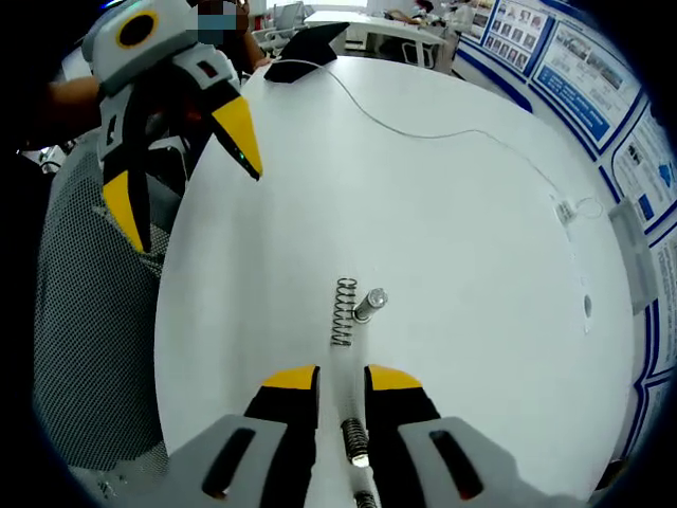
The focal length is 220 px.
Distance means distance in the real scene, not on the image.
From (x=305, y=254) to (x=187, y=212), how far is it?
0.488 feet

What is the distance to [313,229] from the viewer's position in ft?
0.659

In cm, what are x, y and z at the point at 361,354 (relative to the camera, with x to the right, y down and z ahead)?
(1.4, 7.3, 16.2)

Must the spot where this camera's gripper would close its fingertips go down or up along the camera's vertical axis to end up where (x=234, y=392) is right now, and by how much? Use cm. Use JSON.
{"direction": "down", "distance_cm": 4.4}

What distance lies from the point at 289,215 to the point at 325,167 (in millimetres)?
73

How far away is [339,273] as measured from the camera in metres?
0.186

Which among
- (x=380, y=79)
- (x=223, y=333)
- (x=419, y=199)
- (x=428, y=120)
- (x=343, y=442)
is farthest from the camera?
(x=380, y=79)

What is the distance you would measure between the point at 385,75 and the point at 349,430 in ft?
1.954

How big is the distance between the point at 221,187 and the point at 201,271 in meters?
0.099

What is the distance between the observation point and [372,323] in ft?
0.565

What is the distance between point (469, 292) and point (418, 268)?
5.8cm

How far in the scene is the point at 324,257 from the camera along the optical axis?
0.626ft

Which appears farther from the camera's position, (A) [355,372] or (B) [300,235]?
(B) [300,235]

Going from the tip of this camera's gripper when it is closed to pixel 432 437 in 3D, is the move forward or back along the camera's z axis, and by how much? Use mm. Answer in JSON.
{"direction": "back", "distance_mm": 81}

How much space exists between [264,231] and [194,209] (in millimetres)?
97

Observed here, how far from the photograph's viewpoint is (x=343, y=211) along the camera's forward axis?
0.210 metres

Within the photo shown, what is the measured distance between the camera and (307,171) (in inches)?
8.96

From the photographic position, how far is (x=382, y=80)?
34.9 cm

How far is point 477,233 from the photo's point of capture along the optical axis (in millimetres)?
214

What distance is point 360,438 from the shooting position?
11.2 centimetres

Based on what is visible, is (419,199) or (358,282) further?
(419,199)

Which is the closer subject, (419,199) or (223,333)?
(223,333)

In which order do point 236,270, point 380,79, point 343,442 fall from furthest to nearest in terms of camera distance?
point 380,79, point 236,270, point 343,442

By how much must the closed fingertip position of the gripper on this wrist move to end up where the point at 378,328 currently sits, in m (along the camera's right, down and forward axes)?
(0.024, -0.007, 0.045)

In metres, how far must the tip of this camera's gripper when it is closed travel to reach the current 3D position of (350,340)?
0.040

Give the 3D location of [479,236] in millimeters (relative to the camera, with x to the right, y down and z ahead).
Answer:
(152, -26, 213)

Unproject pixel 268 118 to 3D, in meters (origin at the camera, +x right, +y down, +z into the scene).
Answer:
(-0.111, -0.212, 0.270)
